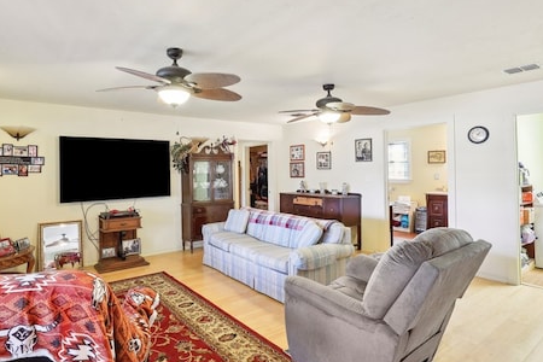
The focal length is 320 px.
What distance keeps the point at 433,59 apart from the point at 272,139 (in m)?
4.11

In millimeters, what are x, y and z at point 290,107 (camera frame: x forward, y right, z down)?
(4958, 252, -1123)

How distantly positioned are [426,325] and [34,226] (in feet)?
15.2

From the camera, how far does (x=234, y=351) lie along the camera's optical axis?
2520 mm

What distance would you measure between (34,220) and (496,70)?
5.73 metres

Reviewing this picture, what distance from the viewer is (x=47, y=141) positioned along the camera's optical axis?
4149 millimetres

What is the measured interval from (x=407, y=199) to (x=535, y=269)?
252 cm

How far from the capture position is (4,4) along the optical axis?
5.33ft

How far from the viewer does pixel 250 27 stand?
2.14 meters

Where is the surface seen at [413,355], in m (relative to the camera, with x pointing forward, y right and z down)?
(2.11, 0.82, 1.04)

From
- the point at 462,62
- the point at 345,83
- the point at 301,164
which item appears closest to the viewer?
the point at 462,62

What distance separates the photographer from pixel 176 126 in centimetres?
540

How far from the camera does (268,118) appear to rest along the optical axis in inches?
236

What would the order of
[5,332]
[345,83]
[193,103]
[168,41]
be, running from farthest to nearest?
[193,103] → [345,83] → [168,41] → [5,332]

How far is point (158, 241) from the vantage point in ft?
17.3

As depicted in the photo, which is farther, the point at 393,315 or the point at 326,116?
the point at 326,116

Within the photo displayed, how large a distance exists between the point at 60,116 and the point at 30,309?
402 cm

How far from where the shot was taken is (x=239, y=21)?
204 cm

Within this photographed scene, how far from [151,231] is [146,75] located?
3.62 m

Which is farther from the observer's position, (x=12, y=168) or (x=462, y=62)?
(x=12, y=168)

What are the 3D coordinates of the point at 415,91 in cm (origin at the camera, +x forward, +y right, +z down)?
(424, 175, -113)

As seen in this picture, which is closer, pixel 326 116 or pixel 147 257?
pixel 326 116

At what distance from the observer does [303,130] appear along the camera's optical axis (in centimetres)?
663
